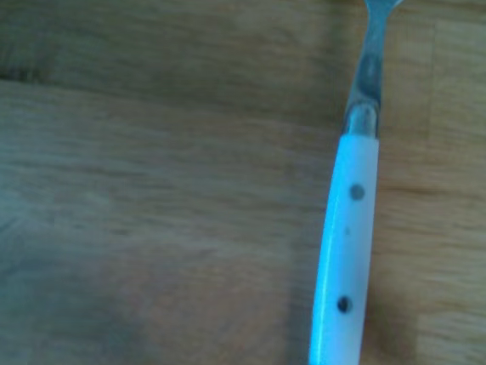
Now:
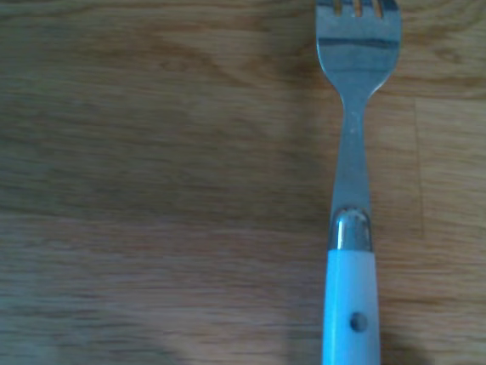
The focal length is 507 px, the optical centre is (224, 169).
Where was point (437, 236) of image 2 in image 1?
[439, 139]
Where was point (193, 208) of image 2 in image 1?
[231, 100]
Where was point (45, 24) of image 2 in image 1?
out of view
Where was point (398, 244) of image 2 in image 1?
[404, 143]
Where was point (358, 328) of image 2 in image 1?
[356, 197]
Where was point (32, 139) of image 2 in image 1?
[102, 33]
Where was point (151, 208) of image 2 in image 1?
[196, 97]
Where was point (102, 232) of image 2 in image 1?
[155, 113]
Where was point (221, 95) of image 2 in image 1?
[263, 6]
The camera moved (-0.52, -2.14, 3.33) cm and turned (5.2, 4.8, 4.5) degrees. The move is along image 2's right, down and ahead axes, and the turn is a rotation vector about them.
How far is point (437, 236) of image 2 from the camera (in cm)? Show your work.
Same point in image 1: (439, 139)
Lens distortion: small
Corrected for the turn = (439, 139) rotated by (-5.2, -4.8, -4.5) degrees = (389, 171)
Disparity in y = 171 - 236 = -65 px
Pixels from centre = 171 - 169 = 2 px
Depth = (focal length · move down - pixels from centre · move ahead) / disparity = (507 · (-2.14) - 2 · 3.33) / (-65) = (-1084.98 - 6.66) / (-65) = -1091.64 / (-65) = 16.8 cm
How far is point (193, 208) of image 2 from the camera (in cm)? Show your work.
Same point in image 1: (231, 100)
Lens distortion: small
Corrected for the turn = (231, 100) rotated by (-5.2, -4.8, -4.5) degrees = (185, 148)
Disparity in y = 148 - 208 = -60 px
Pixels from centre = 148 - 169 = -21 px
Depth = (focal length · move down - pixels from centre · move ahead) / disparity = (507 · (-2.14) - (-21) · 3.33) / (-60) = (-1084.98 - (-69.93)) / (-60) = -1015.05 / (-60) = 16.9 cm
